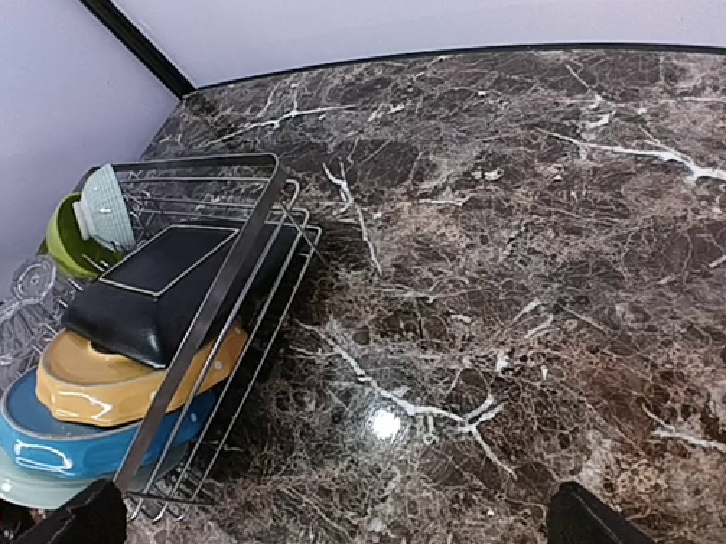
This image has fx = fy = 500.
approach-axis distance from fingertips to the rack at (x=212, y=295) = 8.9 inches
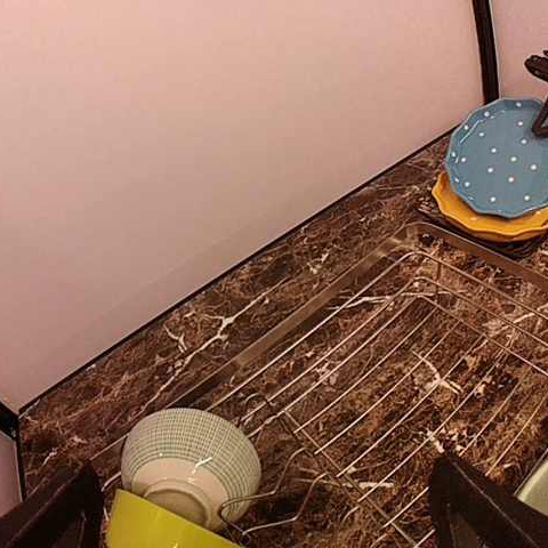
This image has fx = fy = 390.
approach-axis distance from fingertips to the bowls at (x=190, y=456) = 4.3 inches
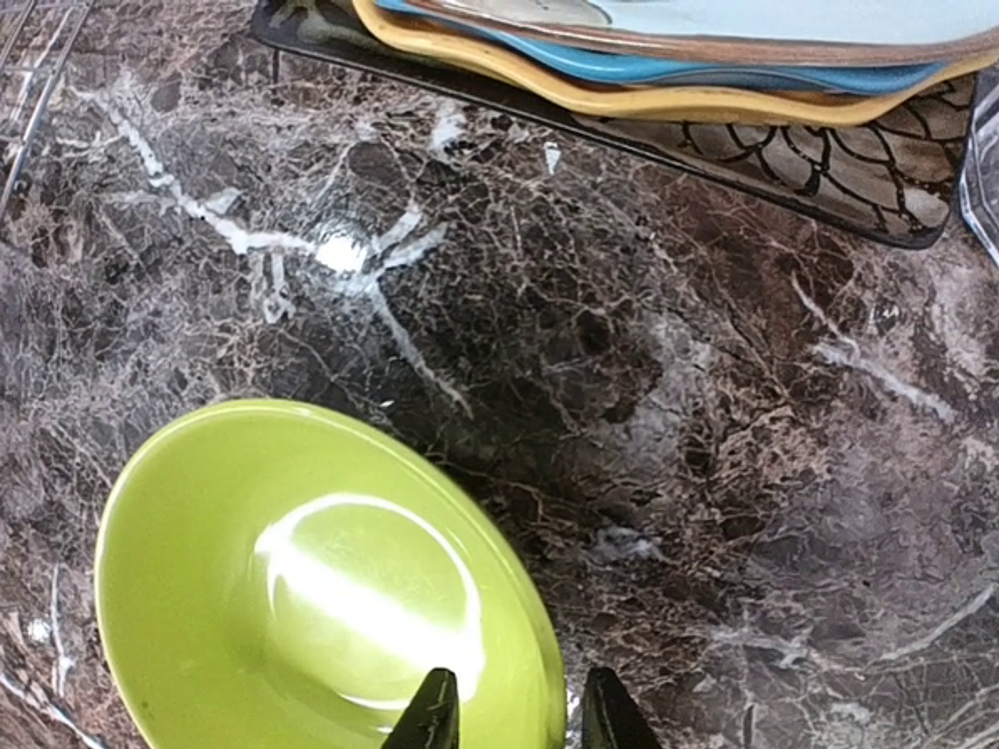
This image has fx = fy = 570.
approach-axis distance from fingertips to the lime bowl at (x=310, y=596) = 1.6 inches
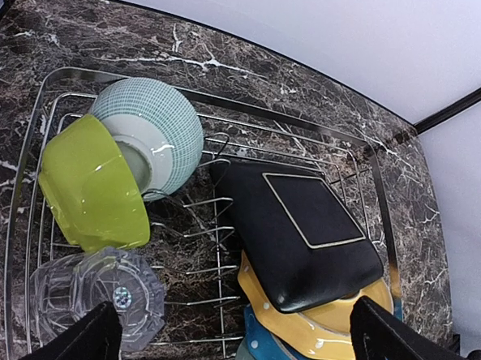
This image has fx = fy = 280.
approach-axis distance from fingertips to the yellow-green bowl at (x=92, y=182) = 3.0 inches
